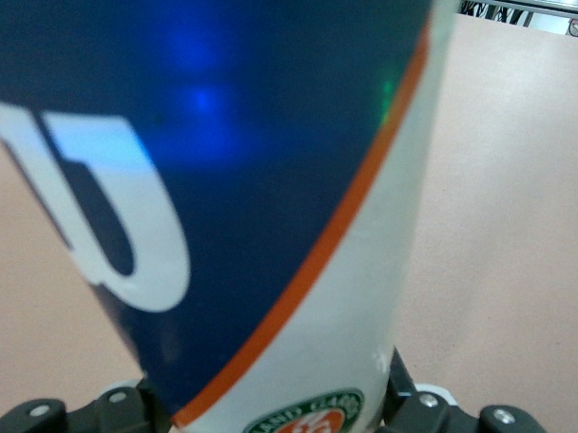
In the wrist camera image, what side-to-side and up-down translation aligns the tool tip with the can @ (x=238, y=189)? left by 2 mm, up by 78 mm
